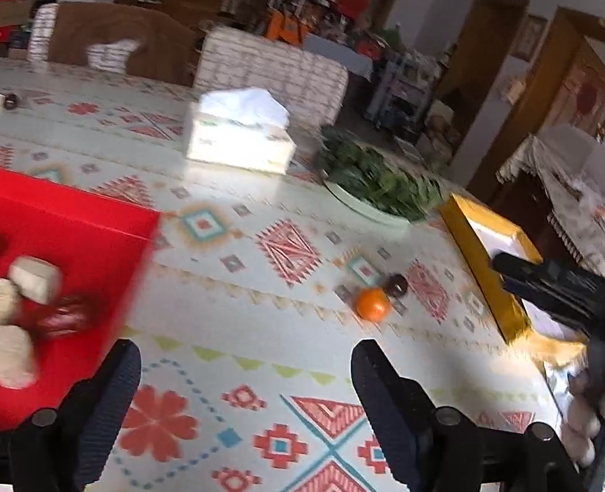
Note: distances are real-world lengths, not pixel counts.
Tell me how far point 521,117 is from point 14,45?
385.1 centimetres

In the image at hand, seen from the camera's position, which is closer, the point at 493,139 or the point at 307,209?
the point at 307,209

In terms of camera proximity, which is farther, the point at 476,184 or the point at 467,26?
the point at 467,26

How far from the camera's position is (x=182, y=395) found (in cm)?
21.0

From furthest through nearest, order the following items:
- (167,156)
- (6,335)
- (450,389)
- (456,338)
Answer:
(167,156) → (456,338) → (450,389) → (6,335)

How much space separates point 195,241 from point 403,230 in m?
0.319

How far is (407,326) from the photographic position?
356 mm

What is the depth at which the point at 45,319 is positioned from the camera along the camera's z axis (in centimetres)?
18.0

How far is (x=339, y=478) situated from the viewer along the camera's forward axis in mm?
207

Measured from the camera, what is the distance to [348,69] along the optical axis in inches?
105.51

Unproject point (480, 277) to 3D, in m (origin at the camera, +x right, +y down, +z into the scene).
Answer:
(0.273, 0.046, 0.489)

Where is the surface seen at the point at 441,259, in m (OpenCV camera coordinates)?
(0.209, 0.019, 0.501)

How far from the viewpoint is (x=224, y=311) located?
278 millimetres

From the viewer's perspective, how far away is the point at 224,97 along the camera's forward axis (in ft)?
1.438

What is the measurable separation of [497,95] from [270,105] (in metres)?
3.035

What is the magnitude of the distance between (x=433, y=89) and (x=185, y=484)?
4295 millimetres

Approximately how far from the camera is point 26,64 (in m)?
0.526

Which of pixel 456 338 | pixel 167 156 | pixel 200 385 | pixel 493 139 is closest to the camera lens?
pixel 200 385

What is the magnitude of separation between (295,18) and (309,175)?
244.1cm

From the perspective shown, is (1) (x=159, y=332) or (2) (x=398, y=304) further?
(2) (x=398, y=304)

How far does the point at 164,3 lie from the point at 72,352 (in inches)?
151.39

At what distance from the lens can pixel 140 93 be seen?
1.833 feet

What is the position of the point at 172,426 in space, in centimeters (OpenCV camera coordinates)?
(-7.8, 11.4, 19.1)
